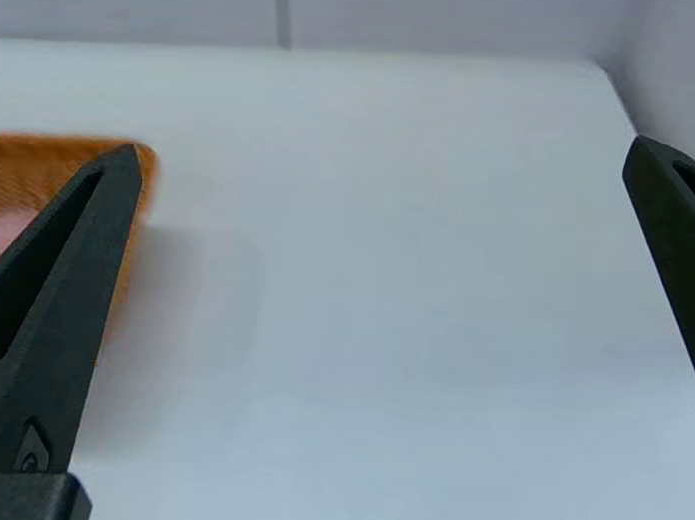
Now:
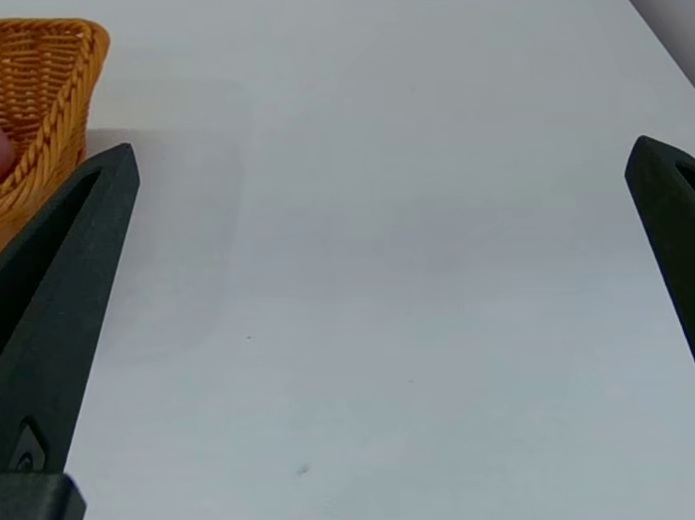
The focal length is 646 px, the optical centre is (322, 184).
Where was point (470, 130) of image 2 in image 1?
[470, 246]
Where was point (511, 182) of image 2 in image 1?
[502, 302]
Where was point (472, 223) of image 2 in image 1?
[466, 342]
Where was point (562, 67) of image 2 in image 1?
[557, 180]
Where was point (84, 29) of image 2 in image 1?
[138, 152]
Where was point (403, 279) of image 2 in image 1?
[404, 396]
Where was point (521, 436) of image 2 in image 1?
out of view
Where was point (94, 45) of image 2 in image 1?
[147, 170]
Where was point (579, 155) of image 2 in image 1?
[564, 277]
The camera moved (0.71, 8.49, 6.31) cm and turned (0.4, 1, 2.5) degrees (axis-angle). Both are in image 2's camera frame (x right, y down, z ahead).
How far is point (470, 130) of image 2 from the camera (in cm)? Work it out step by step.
Same point in image 1: (470, 246)
Lens distortion: small
With the camera's turn undone = (470, 246) rotated by (-0.4, -1, -2.5) degrees = (461, 244)
Shift in y = 244 - 130 = 114 px
Pixels from centre = 244 - 184 = 60 px
Depth = (focal length * move down - pixels from centre * move ahead) / shift = (646 * 8.49 - 60 * 6.31) / 114 = (5484.54 - 378.6) / 114 = 5105.94 / 114 = 44.8 cm
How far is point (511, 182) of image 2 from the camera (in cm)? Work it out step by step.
Same point in image 1: (502, 302)
Lens distortion: small
With the camera's turn undone = (502, 302) rotated by (-0.4, -1, -2.5) degrees = (495, 298)
Shift in y = 298 - 182 = 116 px
Pixels from centre = 298 - 184 = 114 px
Depth = (focal length * move down - pixels from centre * move ahead) / shift = (646 * 8.49 - 114 * 6.31) / 116 = (5484.54 - 719.34) / 116 = 4765.2 / 116 = 41.1 cm
